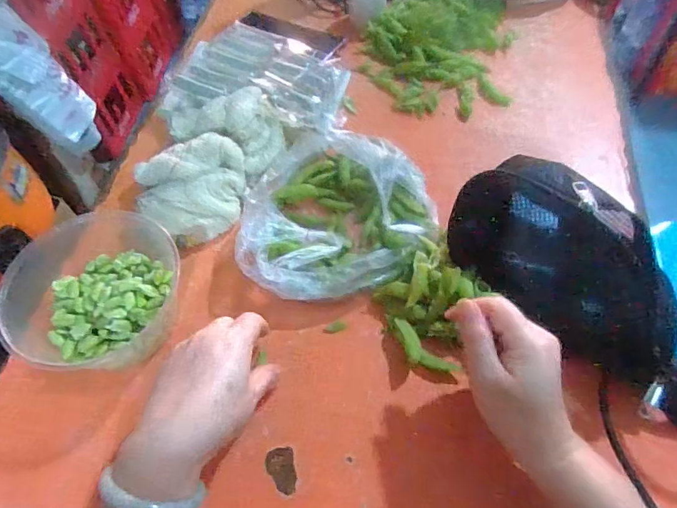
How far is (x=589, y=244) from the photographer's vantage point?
1.276 ft

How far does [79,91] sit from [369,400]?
1140mm

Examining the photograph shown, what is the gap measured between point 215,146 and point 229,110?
59 mm

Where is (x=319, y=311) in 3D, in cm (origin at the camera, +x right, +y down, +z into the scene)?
(-1.8, 5.6, 44.9)

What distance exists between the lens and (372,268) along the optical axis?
0.436m

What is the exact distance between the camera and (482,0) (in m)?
0.656

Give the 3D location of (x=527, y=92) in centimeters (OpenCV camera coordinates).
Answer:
(24.1, -20.6, 59.8)

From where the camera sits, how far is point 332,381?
1.337 feet

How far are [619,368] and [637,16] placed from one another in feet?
6.293

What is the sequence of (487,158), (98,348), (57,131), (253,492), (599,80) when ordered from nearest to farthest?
1. (253,492)
2. (98,348)
3. (487,158)
4. (599,80)
5. (57,131)

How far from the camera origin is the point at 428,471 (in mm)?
372

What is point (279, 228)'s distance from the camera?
0.457 m

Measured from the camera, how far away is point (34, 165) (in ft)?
3.634

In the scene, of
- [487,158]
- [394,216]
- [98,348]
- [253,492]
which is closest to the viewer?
[253,492]

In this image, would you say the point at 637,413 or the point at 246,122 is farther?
the point at 246,122

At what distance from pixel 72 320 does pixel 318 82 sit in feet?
1.175

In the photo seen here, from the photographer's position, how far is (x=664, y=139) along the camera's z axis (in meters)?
1.788

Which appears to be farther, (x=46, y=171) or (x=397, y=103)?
(x=46, y=171)

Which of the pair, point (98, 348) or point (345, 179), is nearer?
point (98, 348)

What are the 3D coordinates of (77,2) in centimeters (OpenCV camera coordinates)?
(-75.9, -73.1, 136.2)

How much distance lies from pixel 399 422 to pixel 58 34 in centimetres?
144.2

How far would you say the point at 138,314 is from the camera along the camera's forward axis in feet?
1.344

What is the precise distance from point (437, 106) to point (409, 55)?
0.320 feet
